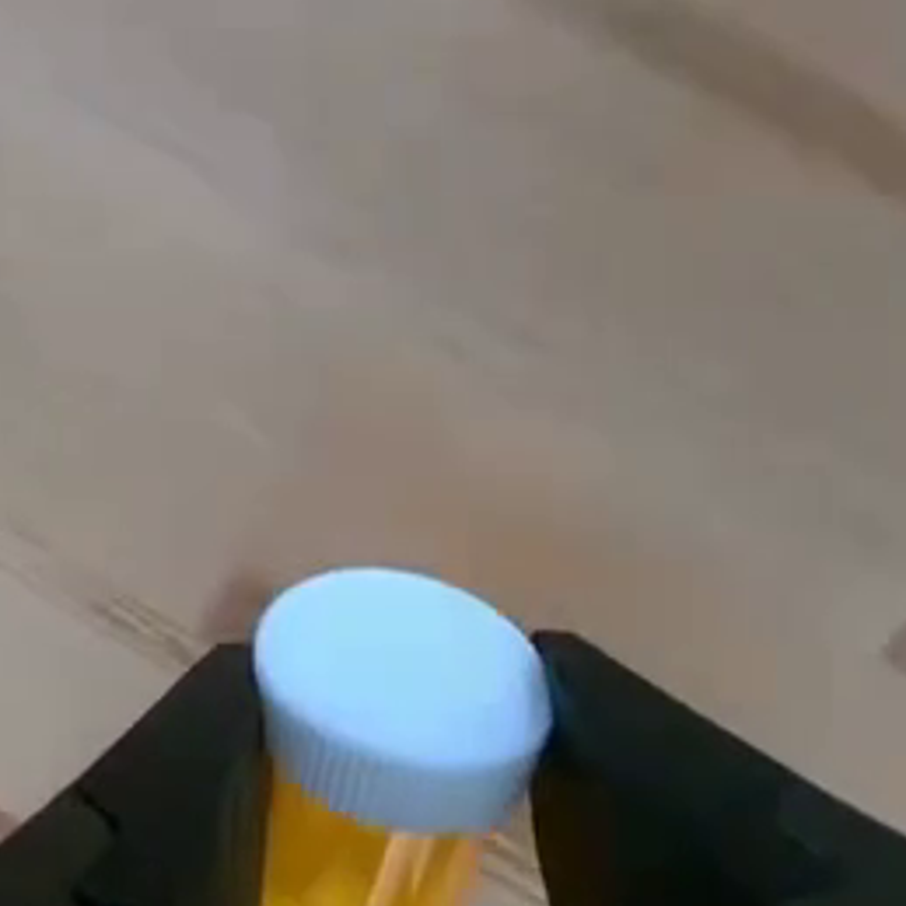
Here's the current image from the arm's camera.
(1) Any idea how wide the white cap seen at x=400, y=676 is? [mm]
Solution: 24 mm.
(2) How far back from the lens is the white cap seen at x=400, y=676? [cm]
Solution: 9.4 cm.
